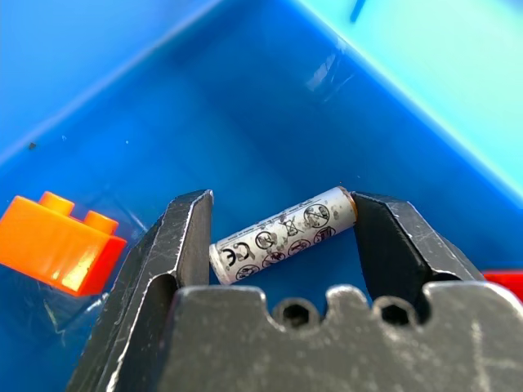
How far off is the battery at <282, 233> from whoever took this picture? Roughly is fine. 0.10m.
